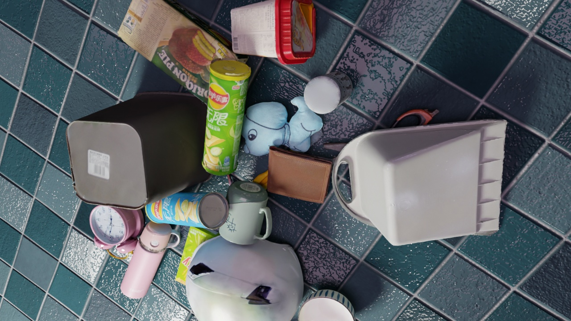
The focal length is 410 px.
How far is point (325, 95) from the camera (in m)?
0.659
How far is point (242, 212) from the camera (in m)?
0.768
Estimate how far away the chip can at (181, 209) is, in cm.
83.0
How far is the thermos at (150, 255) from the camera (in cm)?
95.7
